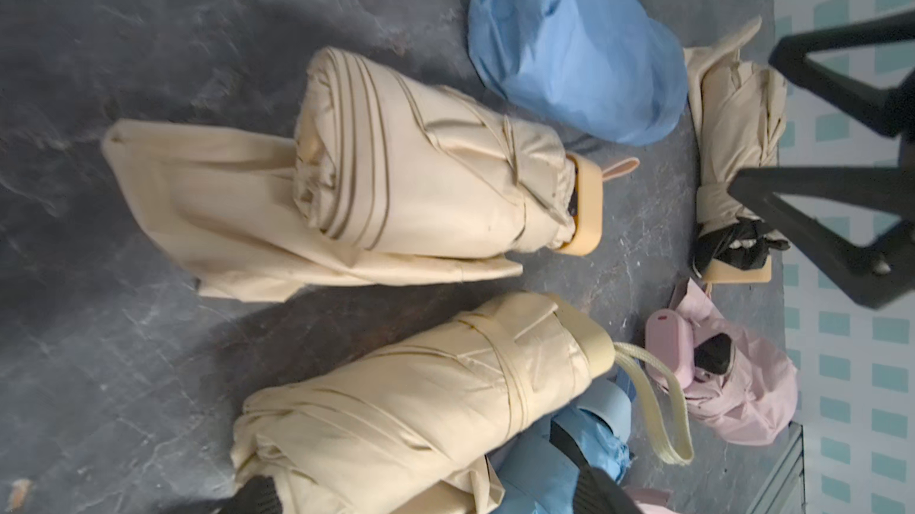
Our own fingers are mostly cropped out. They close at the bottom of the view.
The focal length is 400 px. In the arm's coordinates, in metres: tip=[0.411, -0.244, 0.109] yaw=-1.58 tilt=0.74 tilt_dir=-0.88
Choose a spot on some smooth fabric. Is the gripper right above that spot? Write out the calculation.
Smooth fabric: at (568, 48)
Going straight down, the gripper lands at: (345, 436)
Error right in the image ≈ 0.110 m
Error up in the image ≈ 0.146 m
Image right, in the arm's axes = (cos(yaw), sin(yaw)) = (cos(-1.58), sin(-1.58)) = (-0.009, -1.000)
Image up, in the arm's axes = (-sin(yaw), cos(yaw)) = (1.000, -0.009)
Move = error right · image right + error up · image up = 0.110 · (-0.009, -1.000) + 0.146 · (1.000, -0.009) = (0.145, -0.111) m
New position = tip + move = (0.411, -0.244) + (0.145, -0.111) = (0.556, -0.355) m
Length of the move = √(0.145² + (-0.111)²) = 0.183 m
Lined up (within 0.02 m)? 0.183 ≥ 0.02, so no
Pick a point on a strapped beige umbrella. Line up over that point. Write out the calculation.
Strapped beige umbrella: at (414, 184)
Going straight down, the gripper lands at: (345, 436)
Error right in the image ≈ 0.024 m
Error up in the image ≈ 0.079 m
Image right, in the arm's axes = (cos(yaw), sin(yaw)) = (cos(-1.58), sin(-1.58)) = (-0.009, -1.000)
Image up, in the arm's axes = (-sin(yaw), cos(yaw)) = (1.000, -0.009)
Move = error right · image right + error up · image up = 0.024 · (-0.009, -1.000) + 0.079 · (1.000, -0.009) = (0.079, -0.025) m
New position = tip + move = (0.411, -0.244) + (0.079, -0.025) = (0.490, -0.269) m
Length of the move = √(0.079² + (-0.025)²) = 0.083 m
Lined up before the move (within 0.02 m)? 0.083 ≥ 0.02, so no
